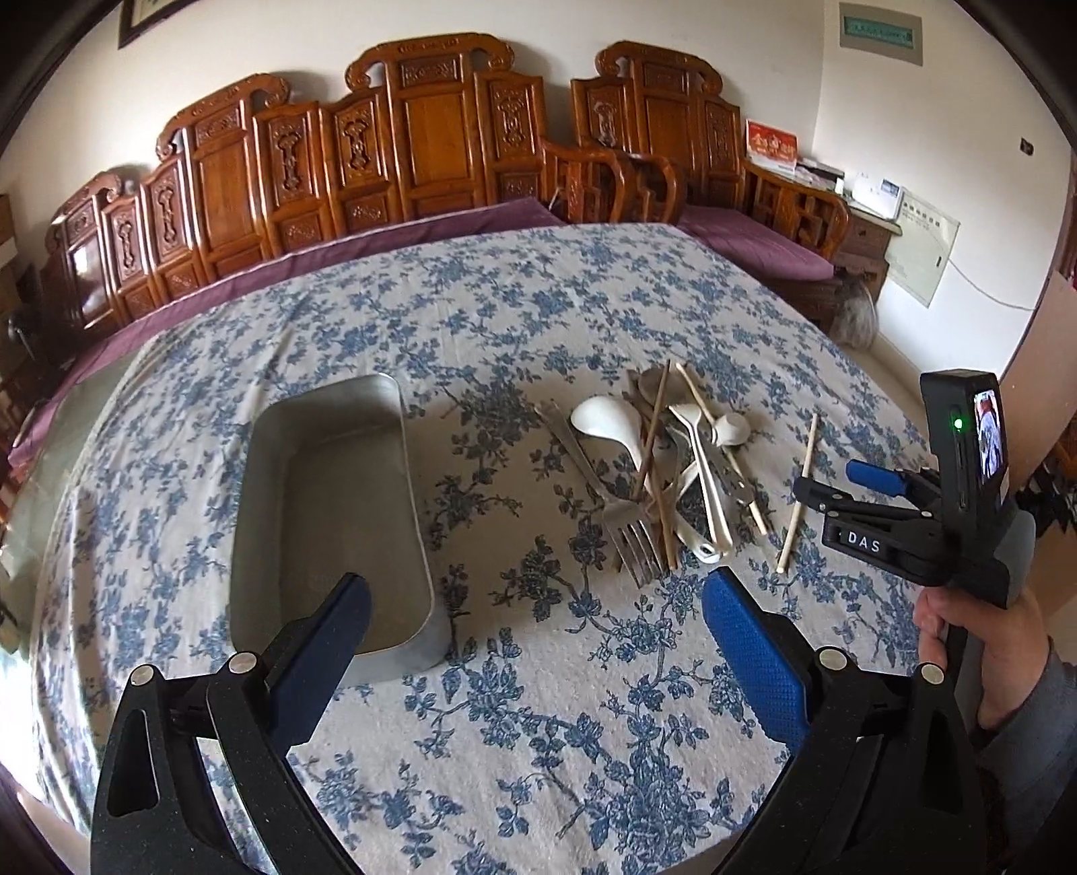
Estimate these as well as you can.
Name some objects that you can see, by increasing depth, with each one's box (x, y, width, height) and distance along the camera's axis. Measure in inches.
- wooden chopstick: [632, 361, 47, 210], 9.7 in
- metal fork: [535, 401, 128, 186], 10.5 in
- rectangular metal tray: [229, 374, 221, 311], 11.3 in
- white plastic spoon: [711, 411, 40, 35], 12.0 in
- white ladle: [669, 403, 63, 149], 12.1 in
- white ladle: [570, 395, 74, 76], 12.1 in
- metal spoon: [636, 367, 59, 40], 13.6 in
- carved wooden sofa: [571, 41, 278, 277], 41.2 in

